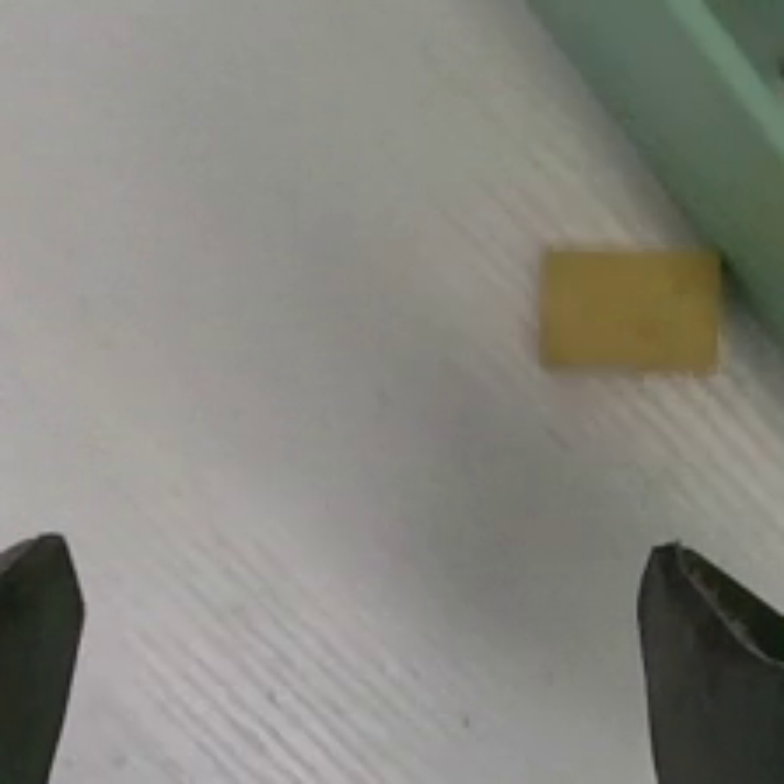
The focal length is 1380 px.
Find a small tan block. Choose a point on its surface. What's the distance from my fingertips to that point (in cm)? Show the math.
Where the fingertips would meet: at (356, 579), depth ≈ 14.9 cm
Small tan block: at (617, 309), depth ≈ 24.4 cm
Forward = object depth - fingertip depth = 24.4 - 14.9 = 9.5 cm
Right of the fingertips ≈ 4.2 cm
Down from the fingertips ≈ -3.7 cm
Distance = √(forward² + right² + down²) = √(9.5² + 4.2² + (-3.7)²) = 11.0 cm
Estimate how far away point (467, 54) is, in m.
0.258
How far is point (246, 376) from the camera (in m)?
0.264
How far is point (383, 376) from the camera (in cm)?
26.1
